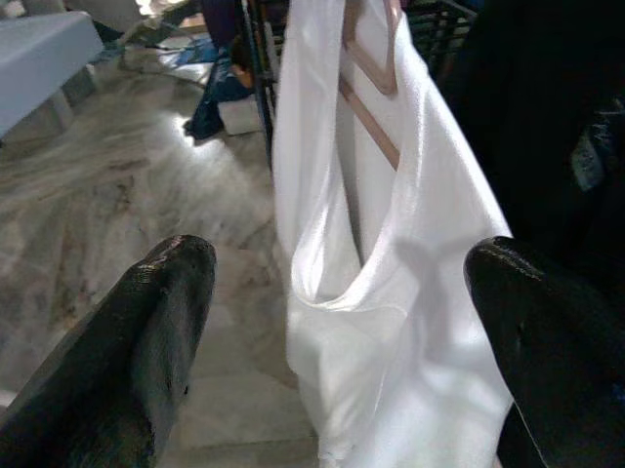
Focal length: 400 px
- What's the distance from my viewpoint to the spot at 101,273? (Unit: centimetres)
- 118.9 centimetres
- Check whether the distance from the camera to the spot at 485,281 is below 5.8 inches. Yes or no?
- yes
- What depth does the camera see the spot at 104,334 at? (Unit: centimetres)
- 6.1 centimetres
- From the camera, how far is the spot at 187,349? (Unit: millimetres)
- 83 millimetres
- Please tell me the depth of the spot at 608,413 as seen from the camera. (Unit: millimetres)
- 60 millimetres
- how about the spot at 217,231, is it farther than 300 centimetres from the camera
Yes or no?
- no
